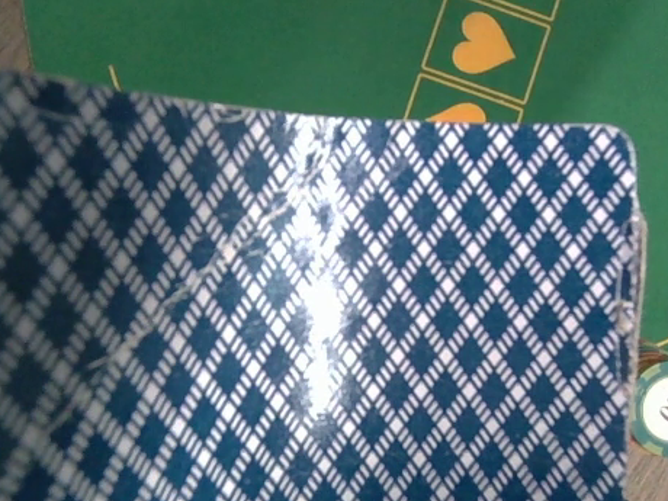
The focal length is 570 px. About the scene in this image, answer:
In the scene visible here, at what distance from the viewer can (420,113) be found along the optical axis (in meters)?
0.28

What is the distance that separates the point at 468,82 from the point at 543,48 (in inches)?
1.68

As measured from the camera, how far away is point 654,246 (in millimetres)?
278

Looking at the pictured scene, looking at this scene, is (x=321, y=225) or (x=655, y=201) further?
(x=655, y=201)

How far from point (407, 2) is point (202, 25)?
0.335 ft

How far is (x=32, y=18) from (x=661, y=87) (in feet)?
1.04

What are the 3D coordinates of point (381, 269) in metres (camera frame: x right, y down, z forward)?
(0.004, 0.002, 0.050)

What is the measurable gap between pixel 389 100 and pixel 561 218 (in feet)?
0.80

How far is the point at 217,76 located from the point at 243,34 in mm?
25

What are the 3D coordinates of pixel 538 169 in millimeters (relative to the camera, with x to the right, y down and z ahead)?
(18, -7, 48)

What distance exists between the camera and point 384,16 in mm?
281

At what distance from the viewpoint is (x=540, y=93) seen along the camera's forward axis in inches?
11.00

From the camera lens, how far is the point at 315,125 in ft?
0.17

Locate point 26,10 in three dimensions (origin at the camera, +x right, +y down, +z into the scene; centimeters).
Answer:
(-15.0, -11.8, 28.4)

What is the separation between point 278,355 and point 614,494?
33mm

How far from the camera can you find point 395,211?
1.95 inches

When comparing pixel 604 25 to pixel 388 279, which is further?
pixel 604 25

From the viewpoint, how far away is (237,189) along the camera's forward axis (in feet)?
0.17

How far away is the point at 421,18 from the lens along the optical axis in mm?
280

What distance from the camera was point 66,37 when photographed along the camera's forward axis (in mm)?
283

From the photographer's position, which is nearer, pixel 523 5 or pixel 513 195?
pixel 513 195
